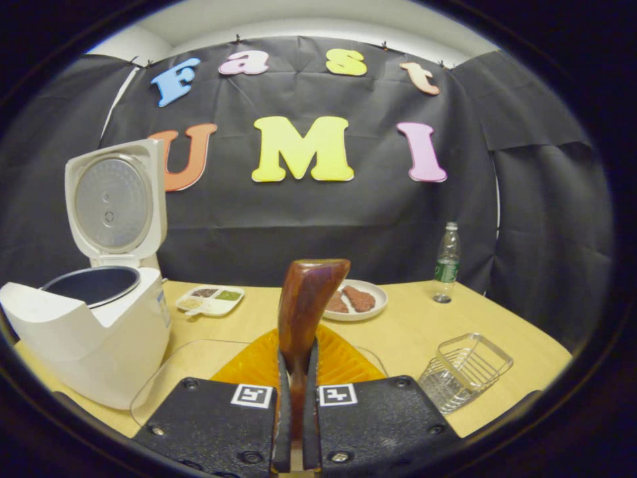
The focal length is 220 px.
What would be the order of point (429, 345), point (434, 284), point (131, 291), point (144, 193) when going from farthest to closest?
point (434, 284)
point (429, 345)
point (144, 193)
point (131, 291)

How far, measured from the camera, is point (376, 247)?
0.719 metres

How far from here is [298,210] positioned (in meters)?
0.687

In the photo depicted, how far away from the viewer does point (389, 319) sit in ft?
1.333

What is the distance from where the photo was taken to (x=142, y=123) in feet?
1.616

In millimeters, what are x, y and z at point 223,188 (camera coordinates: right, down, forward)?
(-318, -198, 645)

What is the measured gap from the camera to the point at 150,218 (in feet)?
0.851

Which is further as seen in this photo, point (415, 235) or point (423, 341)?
point (415, 235)

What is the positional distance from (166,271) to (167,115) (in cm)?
70.6

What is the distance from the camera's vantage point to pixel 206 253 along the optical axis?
2.143 feet

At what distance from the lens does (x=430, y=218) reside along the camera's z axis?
2.382 ft

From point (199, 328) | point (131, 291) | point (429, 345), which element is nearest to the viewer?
point (131, 291)

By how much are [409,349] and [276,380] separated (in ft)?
1.066

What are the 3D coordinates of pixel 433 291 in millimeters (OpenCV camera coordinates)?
(317, 156, 499)

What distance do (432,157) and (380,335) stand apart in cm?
74.3

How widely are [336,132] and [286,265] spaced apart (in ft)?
1.875

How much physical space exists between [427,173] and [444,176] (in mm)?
88

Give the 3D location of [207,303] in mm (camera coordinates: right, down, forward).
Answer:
(-259, 174, 427)

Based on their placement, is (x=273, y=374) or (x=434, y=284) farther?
(x=434, y=284)

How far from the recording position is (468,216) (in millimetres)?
736

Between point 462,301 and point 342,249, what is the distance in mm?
433

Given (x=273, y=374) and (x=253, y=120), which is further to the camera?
(x=253, y=120)

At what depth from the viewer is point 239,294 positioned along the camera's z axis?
1.635ft
